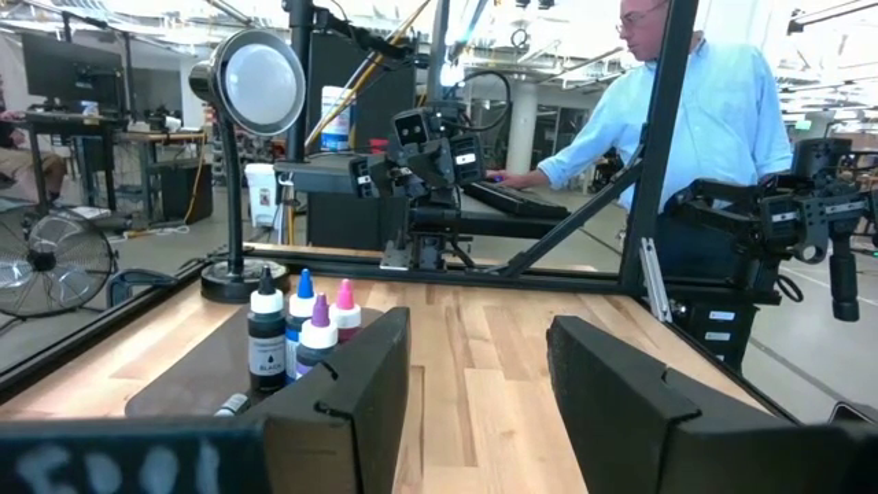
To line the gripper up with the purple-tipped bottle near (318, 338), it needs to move 0.10 m to the left.
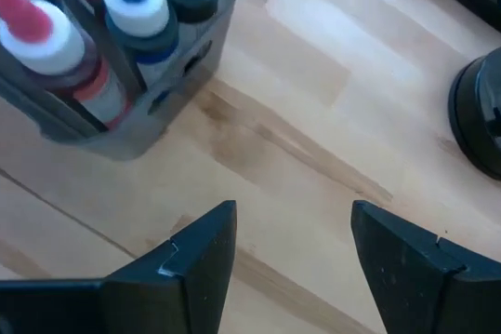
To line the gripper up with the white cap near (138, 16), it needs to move 0.07 m to the left.
